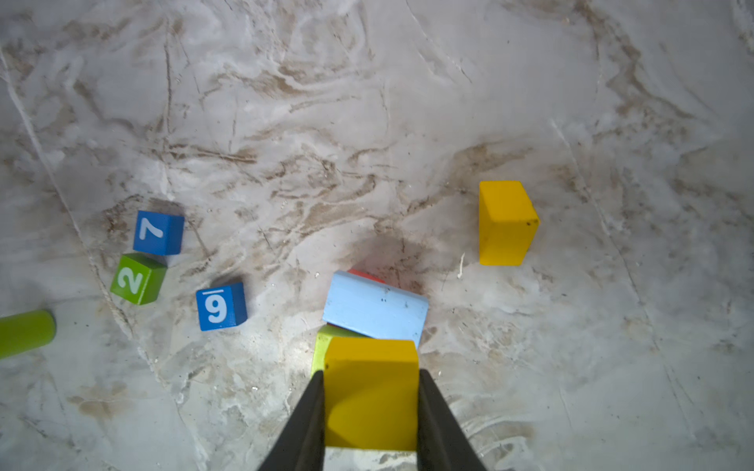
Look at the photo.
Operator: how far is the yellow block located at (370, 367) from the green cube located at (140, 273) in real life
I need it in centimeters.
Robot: Around 22.3cm.
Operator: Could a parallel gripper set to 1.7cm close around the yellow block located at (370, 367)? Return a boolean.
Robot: False
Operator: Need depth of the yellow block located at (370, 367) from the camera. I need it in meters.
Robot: Around 0.083m.
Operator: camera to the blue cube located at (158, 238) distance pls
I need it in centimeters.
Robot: Around 20.8cm.
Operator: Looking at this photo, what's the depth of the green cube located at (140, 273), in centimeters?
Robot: Around 20.9cm.
